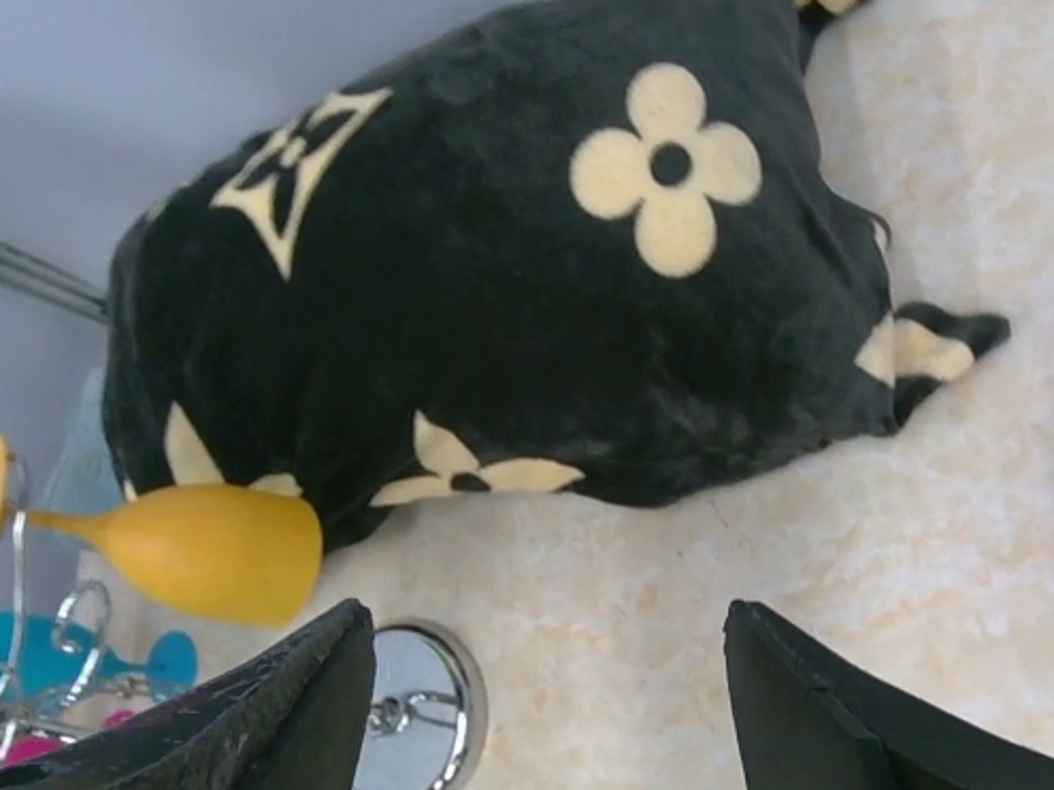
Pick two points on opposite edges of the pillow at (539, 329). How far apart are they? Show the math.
True span: about 29.7 cm
Opposite edges: (449, 36), (592, 498)
Span in the image = sqrt((592 - 449)^2 + (498 - 36)^2) = 484 px
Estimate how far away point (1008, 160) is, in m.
0.532
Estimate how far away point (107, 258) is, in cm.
96.7
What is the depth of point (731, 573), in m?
0.564
